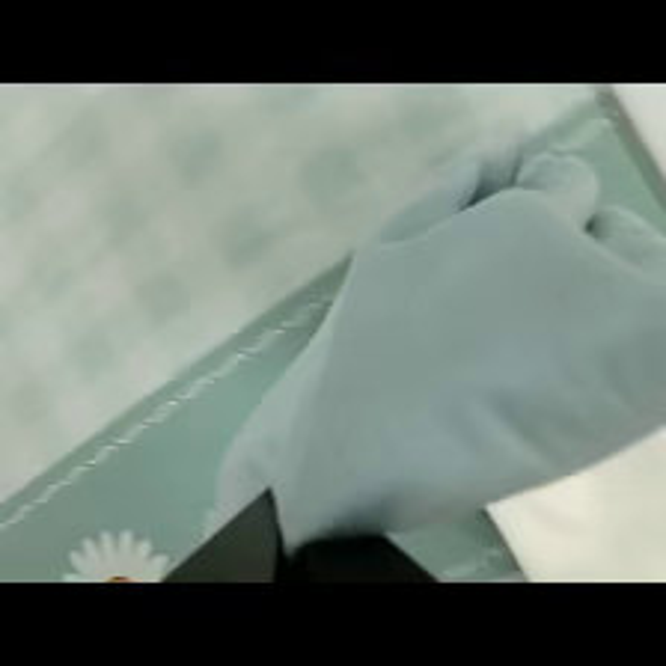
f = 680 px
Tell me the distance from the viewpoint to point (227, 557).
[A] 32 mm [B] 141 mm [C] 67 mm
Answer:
[B]
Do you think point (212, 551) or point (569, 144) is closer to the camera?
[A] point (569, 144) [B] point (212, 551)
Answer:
[B]
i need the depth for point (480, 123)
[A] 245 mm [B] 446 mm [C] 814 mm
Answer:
[B]
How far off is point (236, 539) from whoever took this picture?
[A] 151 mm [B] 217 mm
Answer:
[A]
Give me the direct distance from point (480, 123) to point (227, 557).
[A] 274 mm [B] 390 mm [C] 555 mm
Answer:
[B]
